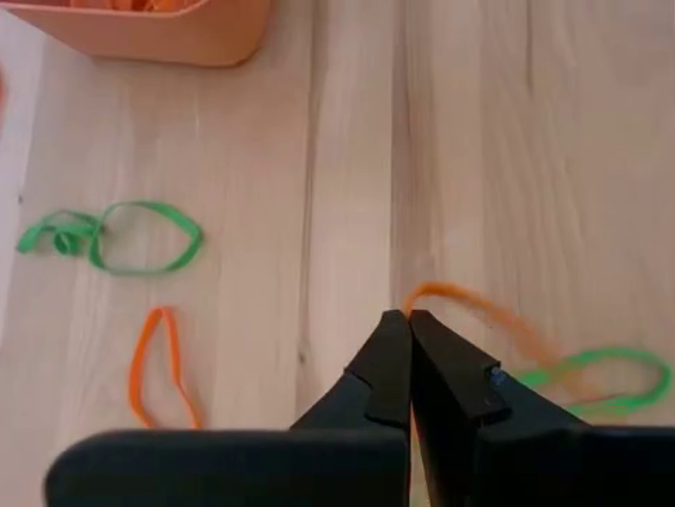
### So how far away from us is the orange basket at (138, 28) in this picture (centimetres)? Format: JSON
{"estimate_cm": 23.4}

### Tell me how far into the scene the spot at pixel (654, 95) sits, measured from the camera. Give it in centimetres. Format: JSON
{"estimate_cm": 21.2}

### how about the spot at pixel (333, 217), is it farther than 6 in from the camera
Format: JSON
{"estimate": true}

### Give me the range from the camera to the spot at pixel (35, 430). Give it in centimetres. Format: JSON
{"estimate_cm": 26.5}

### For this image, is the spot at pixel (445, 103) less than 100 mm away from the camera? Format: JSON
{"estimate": false}

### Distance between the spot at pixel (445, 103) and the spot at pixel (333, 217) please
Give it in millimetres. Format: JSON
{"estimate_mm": 84}

